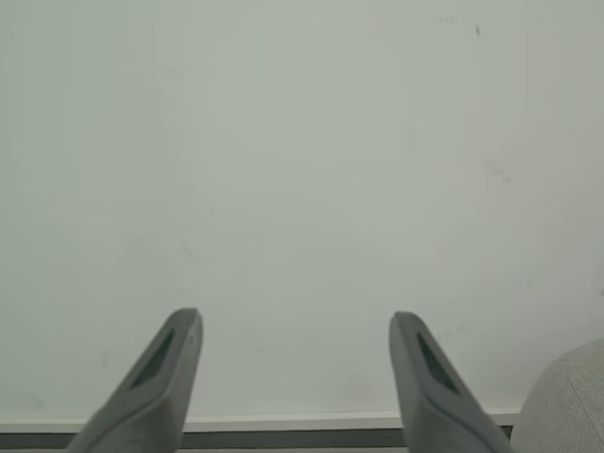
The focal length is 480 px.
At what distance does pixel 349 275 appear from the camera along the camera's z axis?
66.4cm

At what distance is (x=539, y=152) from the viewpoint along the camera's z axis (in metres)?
0.576

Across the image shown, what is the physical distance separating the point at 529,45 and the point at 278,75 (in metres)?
0.280

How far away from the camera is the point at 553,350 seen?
2.131 ft

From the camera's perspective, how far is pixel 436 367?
3.55 inches

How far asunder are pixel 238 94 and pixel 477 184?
31.2 cm

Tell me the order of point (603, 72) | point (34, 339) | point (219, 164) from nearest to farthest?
point (603, 72)
point (219, 164)
point (34, 339)

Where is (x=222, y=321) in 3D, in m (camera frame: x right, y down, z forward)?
(-0.123, 0.144, 0.721)

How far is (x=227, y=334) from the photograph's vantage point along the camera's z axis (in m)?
0.727

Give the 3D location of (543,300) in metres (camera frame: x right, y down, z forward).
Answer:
(0.323, 0.099, 0.632)

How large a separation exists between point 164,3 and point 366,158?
0.296 meters

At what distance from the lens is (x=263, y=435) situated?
0.776 meters

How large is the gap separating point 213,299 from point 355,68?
0.371 metres

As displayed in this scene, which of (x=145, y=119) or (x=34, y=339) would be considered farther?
(x=34, y=339)

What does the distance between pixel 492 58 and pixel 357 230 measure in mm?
250

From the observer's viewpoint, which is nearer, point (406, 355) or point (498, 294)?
point (406, 355)

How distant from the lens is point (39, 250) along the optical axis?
2.399 ft

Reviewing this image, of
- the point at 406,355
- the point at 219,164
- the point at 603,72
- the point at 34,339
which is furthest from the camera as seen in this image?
the point at 34,339

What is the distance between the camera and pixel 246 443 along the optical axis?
0.788 meters

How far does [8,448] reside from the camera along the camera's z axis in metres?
0.879

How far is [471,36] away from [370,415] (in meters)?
0.539

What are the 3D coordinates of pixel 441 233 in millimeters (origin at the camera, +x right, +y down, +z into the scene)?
(180, 9, 625)

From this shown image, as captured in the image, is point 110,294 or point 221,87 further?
point 110,294
